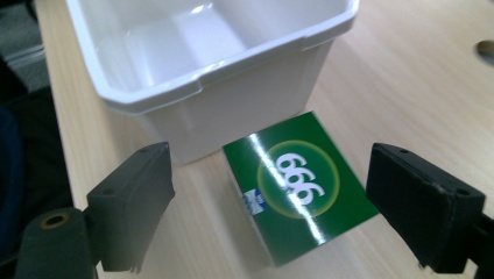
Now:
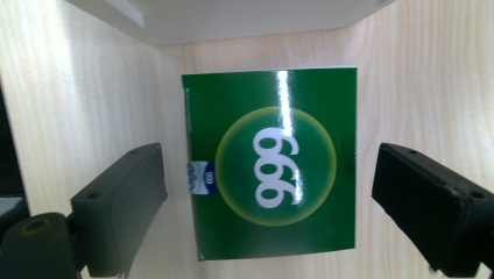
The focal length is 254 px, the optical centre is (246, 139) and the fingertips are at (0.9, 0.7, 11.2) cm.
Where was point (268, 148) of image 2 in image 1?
[288, 166]
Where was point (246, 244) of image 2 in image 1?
[296, 236]
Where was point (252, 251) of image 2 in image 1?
[302, 240]
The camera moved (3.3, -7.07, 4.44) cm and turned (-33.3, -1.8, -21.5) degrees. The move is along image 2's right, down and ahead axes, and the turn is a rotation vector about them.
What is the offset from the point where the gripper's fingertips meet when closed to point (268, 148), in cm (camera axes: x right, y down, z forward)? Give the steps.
In image 1: (288, 166)
Lens distortion: small
Corrected for the turn = (288, 166) rotated by (33.3, 1.8, 21.5) degrees = (317, 30)
Parallax in y = 30 - 148 = -118 px
Pixels from centre = 30 - 139 = -109 px
Depth = (focal length × move down - pixels from centre × move ahead) / parallax = (254 × (-7.07) - (-109) × 4.44) / (-118) = (-1795.78 - (-483.96)) / (-118) = -1311.82 / (-118) = 11.1 cm
Right of the camera = (x - centre x) × depth / focal length = (268 - 246) × 11.1 / 254 = 1.0 cm
Down from the camera = (y - centre y) × depth / focal length = (148 - 139) × 11.1 / 254 = 0.4 cm
Offset = (right, down, depth) - fingertips = (1.0, 0.4, 11.1) - (0.9, 0.7, 11.2) = (0.1, -0.3, -0.1) cm
If I closed now, would that point be between the fingertips? yes
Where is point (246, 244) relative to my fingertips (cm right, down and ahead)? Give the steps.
In image 1: (296, 236)
Lens distortion: small
Corrected for the turn = (296, 236) rotated by (33.3, 1.8, 21.5) degrees = (291, 99)
Parallax in y = 99 - 244 = -145 px
Pixels from centre = 99 - 139 = -40 px
Depth = (focal length × move down - pixels from centre × move ahead) / parallax = (254 × (-7.07) - (-40) × 4.44) / (-145) = (-1795.78 - (-177.6)) / (-145) = -1618.18 / (-145) = 11.2 cm
Right of the camera = (x - centre x) × depth / focal length = (246 - 246) × 11.2 / 254 = 0.0 cm
Down from the camera = (y - centre y) × depth / focal length = (244 - 139) × 11.2 / 254 = 4.6 cm
Offset = (right, down, depth) - fingertips = (0.0, 4.6, 11.2) - (0.9, 0.7, 11.2) = (-0.9, 3.9, 0.0) cm
If I closed now, would that point be between the fingertips? no
